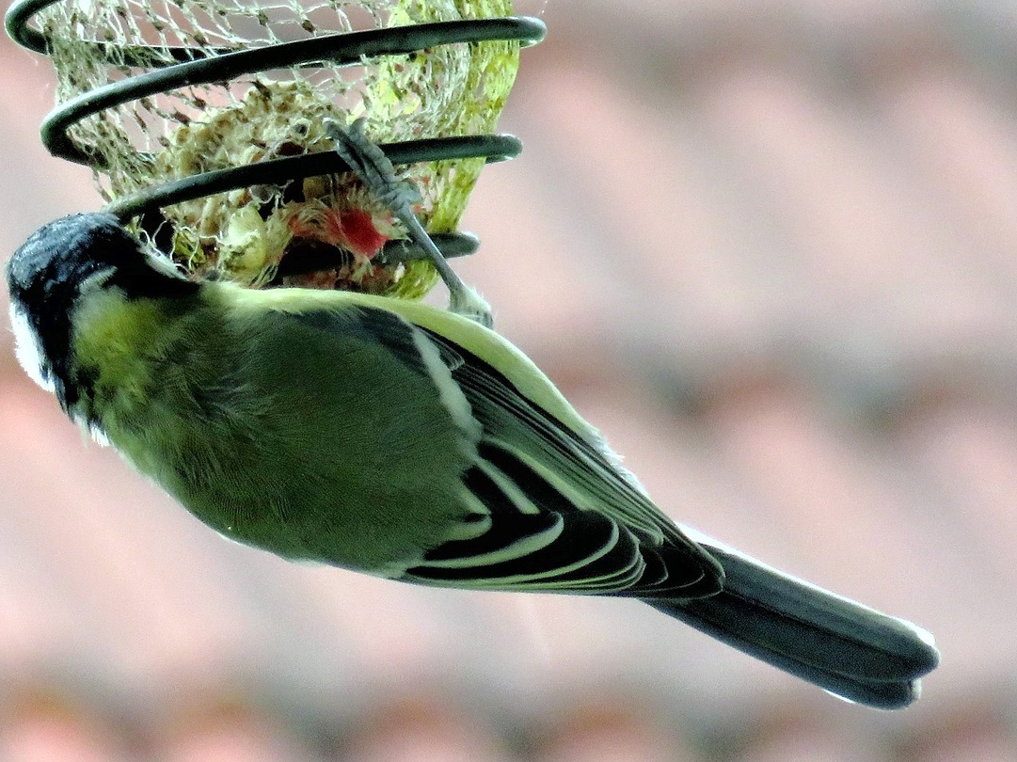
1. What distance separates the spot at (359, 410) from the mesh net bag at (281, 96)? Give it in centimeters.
approximately 4.7 centimeters
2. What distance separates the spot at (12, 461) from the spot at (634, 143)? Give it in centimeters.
approximately 11.8 centimeters
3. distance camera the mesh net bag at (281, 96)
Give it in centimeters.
approximately 40.2 centimeters
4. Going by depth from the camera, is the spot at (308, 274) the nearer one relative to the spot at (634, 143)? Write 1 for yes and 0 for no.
1
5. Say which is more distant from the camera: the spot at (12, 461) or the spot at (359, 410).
the spot at (12, 461)
